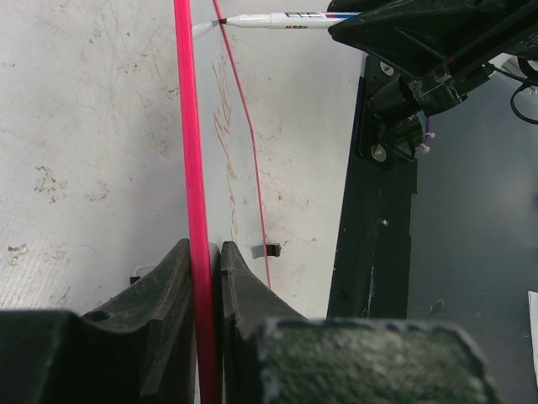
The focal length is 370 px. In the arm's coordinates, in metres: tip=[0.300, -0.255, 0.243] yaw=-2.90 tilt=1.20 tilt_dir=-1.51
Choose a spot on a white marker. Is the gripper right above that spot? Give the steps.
White marker: at (276, 20)
Going straight down, the gripper lands at: (117, 281)
Offset right in the image ≈ 0.058 m
Offset up in the image ≈ 0.159 m
Image right, in the arm's axes = (cos(yaw), sin(yaw)) = (cos(-2.90), sin(-2.90)) = (-0.971, -0.239)
Image up, in the arm's axes = (-sin(yaw), cos(yaw)) = (0.239, -0.971)
Move = offset right × image right + offset up × image up = 0.058 × (-0.971, -0.239) + 0.159 × (0.239, -0.971) = (-0.018, -0.168) m
Goal = tip + move = (0.300, -0.255) + (-0.018, -0.168) = (0.282, -0.423) m
Length of the move = √((-0.018)² + (-0.168)²) = 0.169 m
Lined up (within 0.02 m)? 0.169 ≥ 0.02, so no
